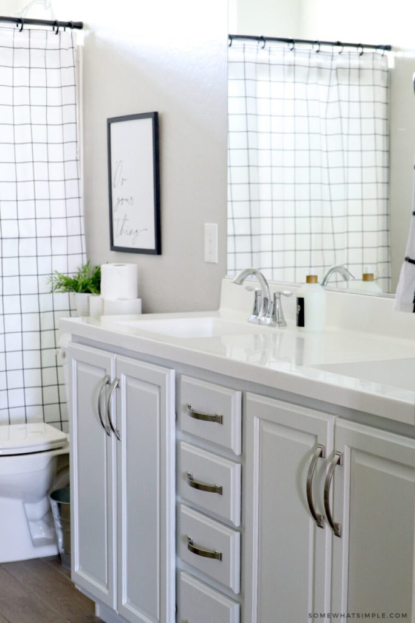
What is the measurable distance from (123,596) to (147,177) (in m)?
1.50

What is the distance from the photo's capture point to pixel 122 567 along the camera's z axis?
2229 mm

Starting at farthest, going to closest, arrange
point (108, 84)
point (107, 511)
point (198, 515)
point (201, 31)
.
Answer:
point (108, 84), point (201, 31), point (107, 511), point (198, 515)

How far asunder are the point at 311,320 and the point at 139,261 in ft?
3.66

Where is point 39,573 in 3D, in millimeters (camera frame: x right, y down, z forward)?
(-590, 920, 2895)

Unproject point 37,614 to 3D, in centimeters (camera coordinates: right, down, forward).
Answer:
(-53, 94, 255)

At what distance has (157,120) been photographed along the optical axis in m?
2.95

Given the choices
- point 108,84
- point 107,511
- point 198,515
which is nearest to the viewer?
point 198,515

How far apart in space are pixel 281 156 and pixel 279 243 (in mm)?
254

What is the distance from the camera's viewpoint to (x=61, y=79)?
339 centimetres

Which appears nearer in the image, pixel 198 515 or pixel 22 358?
pixel 198 515

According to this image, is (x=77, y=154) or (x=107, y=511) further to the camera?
(x=77, y=154)

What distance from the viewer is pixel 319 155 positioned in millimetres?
2242

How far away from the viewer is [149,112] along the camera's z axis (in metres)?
2.99

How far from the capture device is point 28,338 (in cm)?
340

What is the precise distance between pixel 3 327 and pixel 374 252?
1803mm

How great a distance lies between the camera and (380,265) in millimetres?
2057

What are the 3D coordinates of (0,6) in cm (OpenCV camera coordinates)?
(-102, -149, 404)

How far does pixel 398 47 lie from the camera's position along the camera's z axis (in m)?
1.95

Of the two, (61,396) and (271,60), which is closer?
(271,60)

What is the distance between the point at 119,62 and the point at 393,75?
1518 mm

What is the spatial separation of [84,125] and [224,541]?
7.37 feet

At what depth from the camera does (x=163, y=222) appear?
2.99 meters
